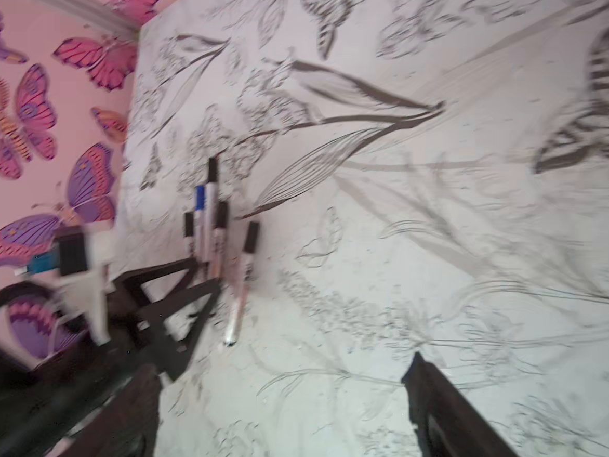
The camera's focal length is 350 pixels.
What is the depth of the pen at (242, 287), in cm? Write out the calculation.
Physical span ≈ 14.1 cm
Opposite edges: (230, 345), (256, 222)
Span in the image = √((256 - 230)² + (345 - 222)²) = 126 px
Depth = focal length × physical span / span in the image = 350 × 14.1 / 126 = 39.2 cm
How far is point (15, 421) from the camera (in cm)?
24.7
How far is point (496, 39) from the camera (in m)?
0.26
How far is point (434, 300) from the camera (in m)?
0.27
